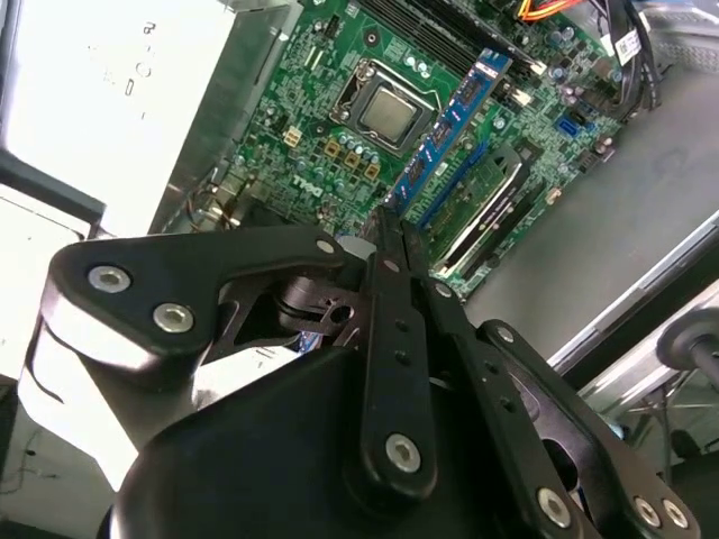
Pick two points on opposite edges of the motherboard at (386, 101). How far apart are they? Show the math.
Real span ≈ 24.6 cm
Opposite edges: (281, 56), (571, 181)
Span in the image = √((571 − 281)² + (181 − 56)²) = 316 px
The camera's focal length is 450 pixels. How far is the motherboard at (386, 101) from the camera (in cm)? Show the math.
Depth = focal length × real span / span in the image = 450 × 24.6 / 316 = 35.0 cm
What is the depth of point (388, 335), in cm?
9.2
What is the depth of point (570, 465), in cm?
9.9
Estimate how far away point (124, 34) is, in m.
0.185
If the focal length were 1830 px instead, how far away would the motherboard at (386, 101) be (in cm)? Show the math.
Depth = focal length × real span / span in the image = 1830 × 24.6 / 316 = 142.5 cm
